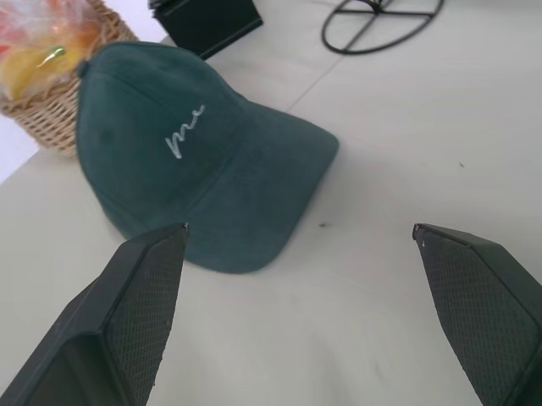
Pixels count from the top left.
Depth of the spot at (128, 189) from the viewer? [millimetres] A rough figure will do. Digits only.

252

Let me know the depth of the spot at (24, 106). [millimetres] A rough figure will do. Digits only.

393

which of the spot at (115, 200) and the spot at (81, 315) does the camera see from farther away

spot at (115, 200)

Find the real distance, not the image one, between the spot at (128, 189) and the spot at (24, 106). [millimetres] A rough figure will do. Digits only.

257

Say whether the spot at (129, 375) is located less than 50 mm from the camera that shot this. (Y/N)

N.

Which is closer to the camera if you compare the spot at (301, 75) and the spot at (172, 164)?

spot at (172, 164)

